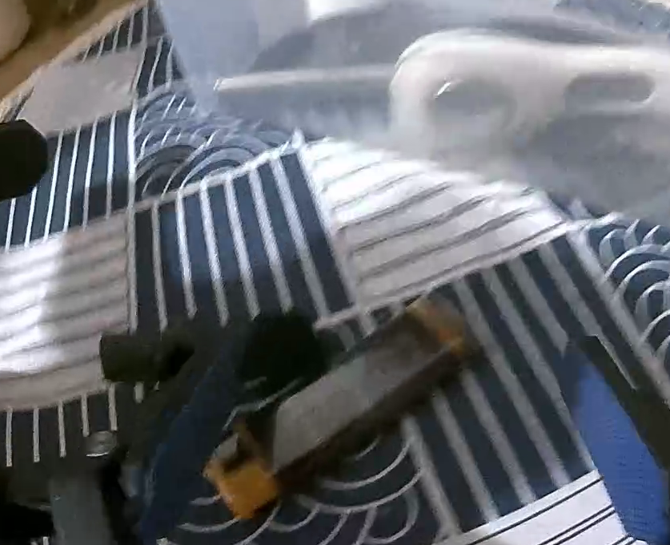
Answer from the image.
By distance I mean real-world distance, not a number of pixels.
> For the log: distance between pixel (634, 64) and pixel (302, 117)?
12.2 centimetres
> Q: distance between pixel (359, 131) and pixel (308, 53)?
3.7 centimetres
> Could you estimate how far pixel (308, 53) is from the camera?
15.5 centimetres
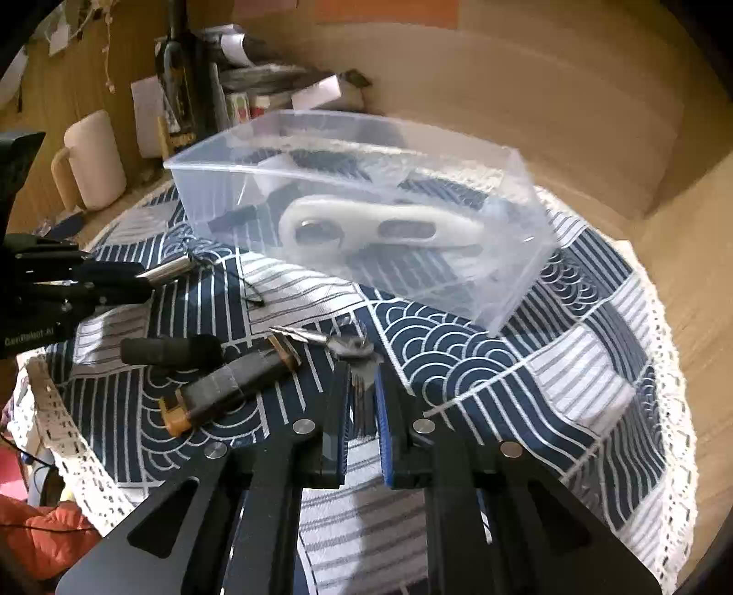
> For the log: distance between pixel (562, 283) and pixel (563, 180)?
18.6 centimetres
> Q: distance between pixel (332, 361) and pixel (489, 143)?
22.8 centimetres
> Could you estimate how far pixel (563, 180) is from the camera?
27.1 centimetres
